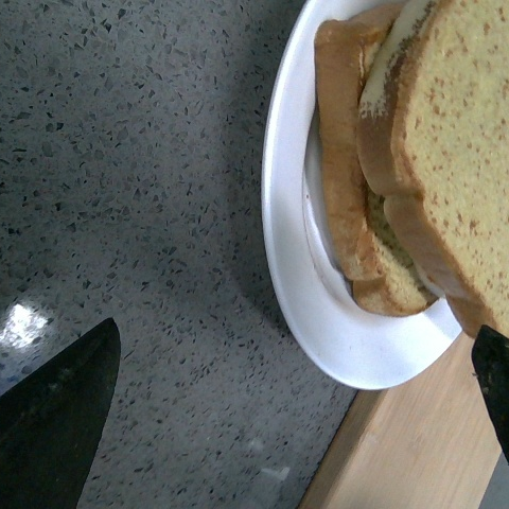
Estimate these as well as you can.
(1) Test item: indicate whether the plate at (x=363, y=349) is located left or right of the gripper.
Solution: Right.
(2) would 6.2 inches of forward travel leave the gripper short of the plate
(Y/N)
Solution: N.
